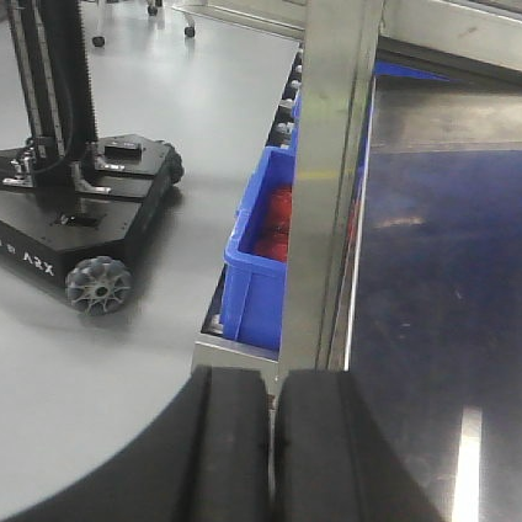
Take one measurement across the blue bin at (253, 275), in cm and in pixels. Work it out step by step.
Actual size ≈ 27.8 cm
Edge pixels: (248, 344), (264, 150)
Apparent size = √((264 - 248)² + (344 - 150)²) = 195 px
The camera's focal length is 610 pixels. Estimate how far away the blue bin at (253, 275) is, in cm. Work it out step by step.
Distance = focal length · actual size / apparent size = 610 · 27.8 / 195 = 87.0 cm
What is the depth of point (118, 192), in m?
1.795
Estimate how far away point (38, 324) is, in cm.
150.1
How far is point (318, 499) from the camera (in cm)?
7.5
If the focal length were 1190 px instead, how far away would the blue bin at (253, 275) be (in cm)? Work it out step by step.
Distance = focal length · actual size / apparent size = 1190 · 27.8 / 195 = 169.7 cm
